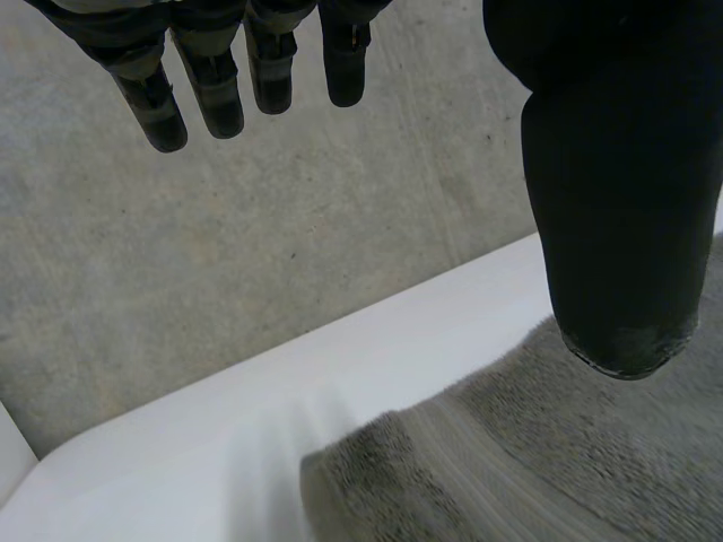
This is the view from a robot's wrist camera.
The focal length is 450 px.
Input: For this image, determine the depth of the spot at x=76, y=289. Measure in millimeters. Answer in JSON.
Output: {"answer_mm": 499}
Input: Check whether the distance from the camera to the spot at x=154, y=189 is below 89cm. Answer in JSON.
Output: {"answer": true}
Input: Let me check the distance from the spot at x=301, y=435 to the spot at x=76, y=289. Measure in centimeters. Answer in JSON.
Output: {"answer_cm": 34.2}
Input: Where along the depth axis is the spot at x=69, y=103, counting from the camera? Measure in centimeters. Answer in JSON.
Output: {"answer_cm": 46.9}
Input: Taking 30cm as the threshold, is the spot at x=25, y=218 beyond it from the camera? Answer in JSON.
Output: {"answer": true}
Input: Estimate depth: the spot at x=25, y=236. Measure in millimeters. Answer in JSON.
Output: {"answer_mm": 477}
